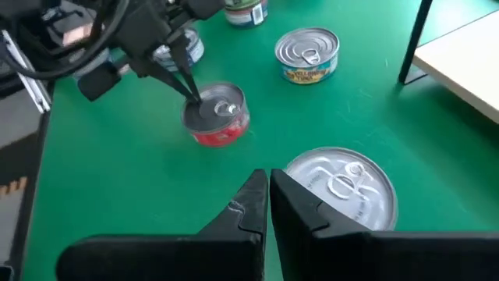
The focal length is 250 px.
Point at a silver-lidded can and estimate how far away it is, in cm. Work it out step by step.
Position in the image: (342, 183)
Opposite edges: (305, 152), (396, 213)
Apparent size = √((396 - 305)² + (213 - 152)²) = 110 px
True size ≈ 7.9 cm
Depth = focal length × true size / apparent size = 250 × 7.9 / 110 = 18.0 cm
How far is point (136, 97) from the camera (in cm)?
43.3
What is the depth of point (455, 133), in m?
0.259
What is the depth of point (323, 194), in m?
0.196
